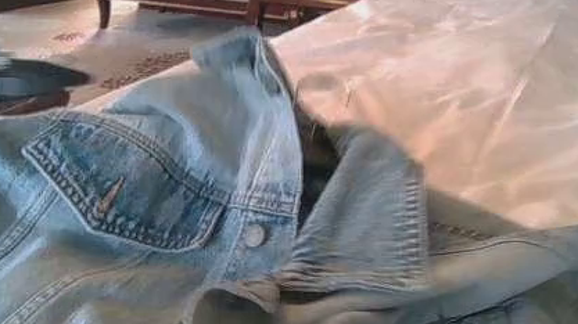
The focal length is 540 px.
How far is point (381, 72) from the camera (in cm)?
80.2
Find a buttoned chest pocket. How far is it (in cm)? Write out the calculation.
Pixel: (129, 191)
Endpoints: (51, 128), (199, 247)
Apparent size = √((199 − 51)² + (247 − 128)²) = 190 px
Physical size ≈ 14.1 cm
Distance = focal length × physical size ÷ apparent size = 540 × 14.1 ÷ 190 = 40.1 cm
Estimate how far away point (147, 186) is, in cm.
40.7
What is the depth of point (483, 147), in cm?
58.4
